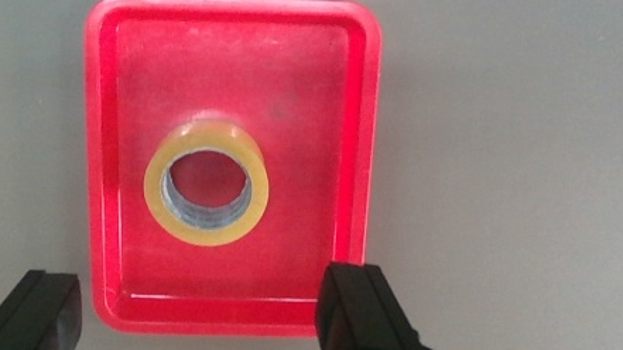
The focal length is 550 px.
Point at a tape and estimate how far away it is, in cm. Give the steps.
Location: (204, 226)
Edge pixels: (144, 183), (267, 183)
Apparent span = 267 - 144 = 123 px
Real span: about 11.1 cm
Distance = focal length * real span / apparent span = 550 * 11.1 / 123 = 49.6 cm
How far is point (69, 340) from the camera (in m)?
0.173
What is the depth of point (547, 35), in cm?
51.3
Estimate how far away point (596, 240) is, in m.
0.555
